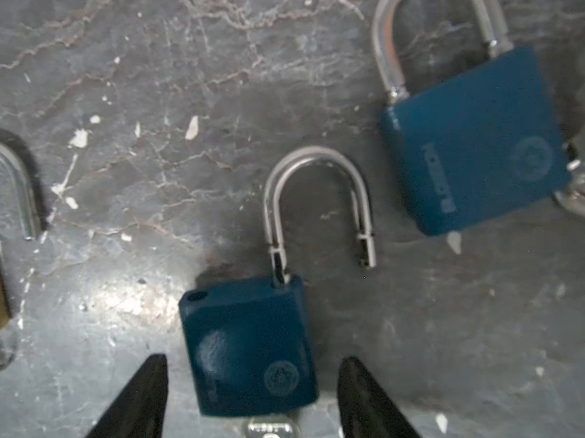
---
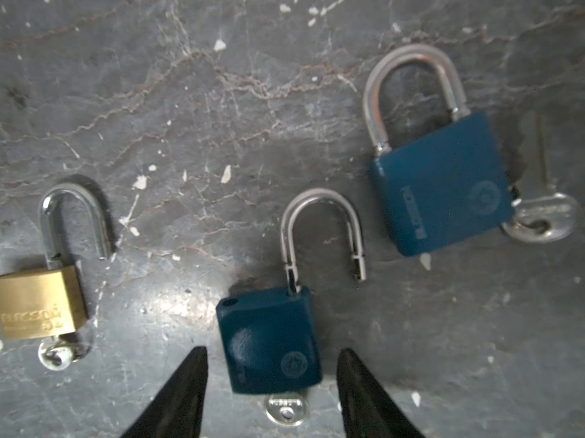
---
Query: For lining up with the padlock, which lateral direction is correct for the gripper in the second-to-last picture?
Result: Right.
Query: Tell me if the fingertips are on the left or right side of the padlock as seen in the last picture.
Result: Left.
